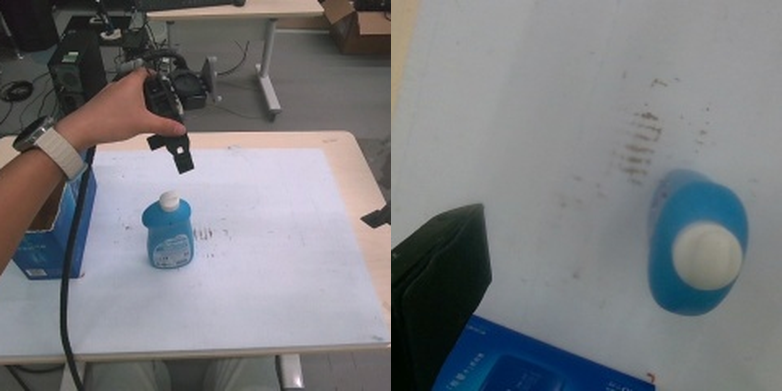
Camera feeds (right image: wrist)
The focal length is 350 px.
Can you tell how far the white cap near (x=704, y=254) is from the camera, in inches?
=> Maybe 6.4in.
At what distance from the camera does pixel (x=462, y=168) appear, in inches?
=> Around 15.1in.
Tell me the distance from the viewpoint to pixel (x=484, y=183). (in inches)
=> About 15.0in.
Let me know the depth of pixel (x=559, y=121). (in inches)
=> The depth is 14.2in.
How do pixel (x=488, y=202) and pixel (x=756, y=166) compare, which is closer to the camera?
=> Looks like pixel (x=756, y=166).
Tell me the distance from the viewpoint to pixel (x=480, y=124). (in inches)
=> 14.8in, roughly.
